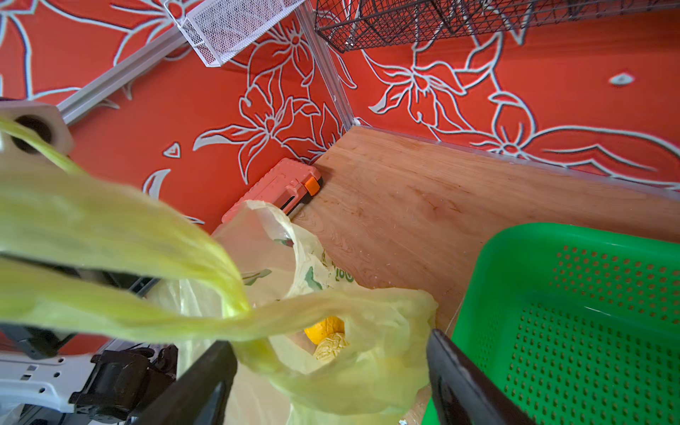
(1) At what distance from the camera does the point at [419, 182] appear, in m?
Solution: about 0.526 m
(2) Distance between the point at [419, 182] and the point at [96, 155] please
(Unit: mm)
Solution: about 714 mm
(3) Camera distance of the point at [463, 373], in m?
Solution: about 0.072 m
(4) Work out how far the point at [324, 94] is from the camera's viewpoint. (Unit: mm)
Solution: about 785 mm
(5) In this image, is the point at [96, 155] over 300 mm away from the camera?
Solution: yes
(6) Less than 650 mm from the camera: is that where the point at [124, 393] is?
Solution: yes
